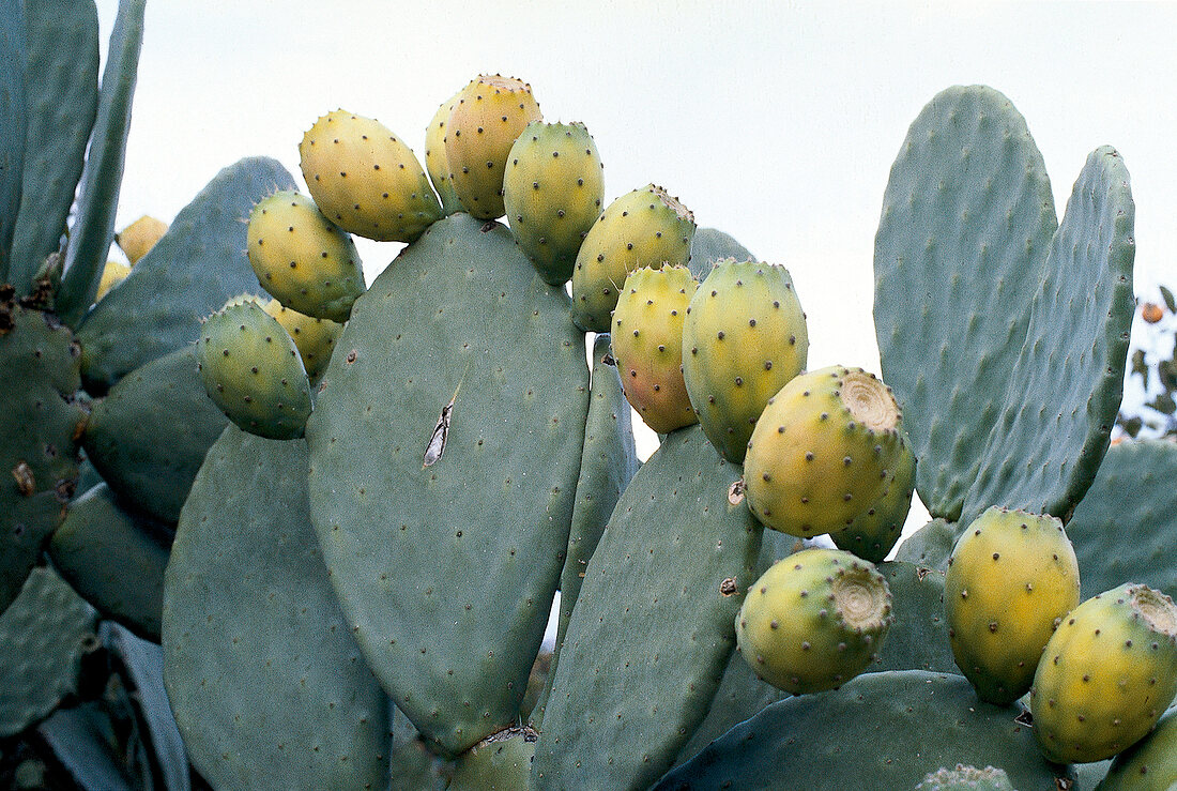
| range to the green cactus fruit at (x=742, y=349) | 29 inches. |
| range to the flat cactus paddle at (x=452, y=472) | 35 inches. |
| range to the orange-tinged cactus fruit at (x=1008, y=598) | 28 inches. |
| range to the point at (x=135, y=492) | 43 inches. |
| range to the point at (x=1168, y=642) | 26 inches. |
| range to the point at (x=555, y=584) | 34 inches. |
